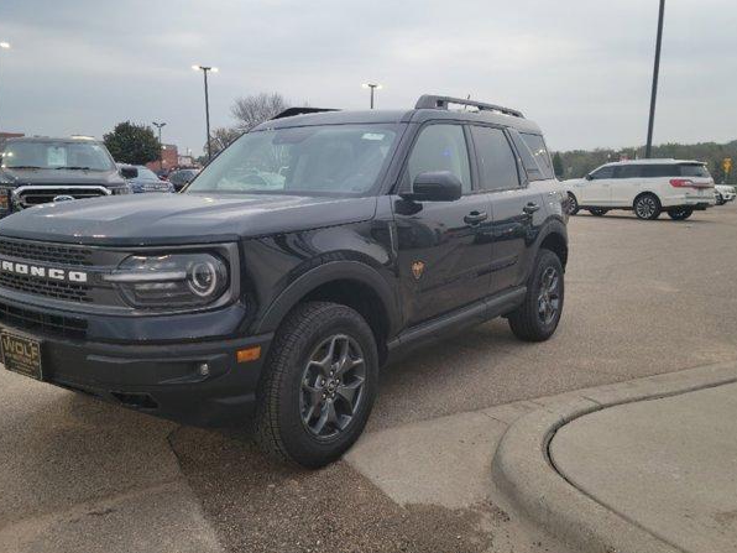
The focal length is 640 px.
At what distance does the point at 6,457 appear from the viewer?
128 inches

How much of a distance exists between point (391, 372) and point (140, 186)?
11.7 m

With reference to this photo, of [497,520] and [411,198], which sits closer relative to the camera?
[497,520]

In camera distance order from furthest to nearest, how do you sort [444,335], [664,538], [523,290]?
[523,290] > [444,335] > [664,538]

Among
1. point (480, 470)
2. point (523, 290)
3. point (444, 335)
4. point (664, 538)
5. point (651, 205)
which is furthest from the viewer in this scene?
point (651, 205)

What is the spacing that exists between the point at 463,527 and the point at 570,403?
1.43 metres

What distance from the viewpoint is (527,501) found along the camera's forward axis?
9.17 feet

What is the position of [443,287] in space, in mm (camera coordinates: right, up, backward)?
(470, -70, -4030)

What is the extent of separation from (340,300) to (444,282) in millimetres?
865

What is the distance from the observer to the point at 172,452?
336 centimetres

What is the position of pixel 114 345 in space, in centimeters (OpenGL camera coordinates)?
(-105, -29, -264)

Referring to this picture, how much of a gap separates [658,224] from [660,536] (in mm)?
18160

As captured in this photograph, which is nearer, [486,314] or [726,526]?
[726,526]

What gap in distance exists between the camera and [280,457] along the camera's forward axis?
9.95 ft

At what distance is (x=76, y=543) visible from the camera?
254cm

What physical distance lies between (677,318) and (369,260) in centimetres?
452

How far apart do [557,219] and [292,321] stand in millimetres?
3312

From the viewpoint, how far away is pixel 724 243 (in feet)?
44.9

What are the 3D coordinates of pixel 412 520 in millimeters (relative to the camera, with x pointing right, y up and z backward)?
(187, -1041, -2740)

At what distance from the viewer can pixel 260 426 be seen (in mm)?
2966

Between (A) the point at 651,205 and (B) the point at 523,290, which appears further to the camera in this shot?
(A) the point at 651,205

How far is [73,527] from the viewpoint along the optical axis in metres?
2.66

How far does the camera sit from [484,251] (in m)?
4.41
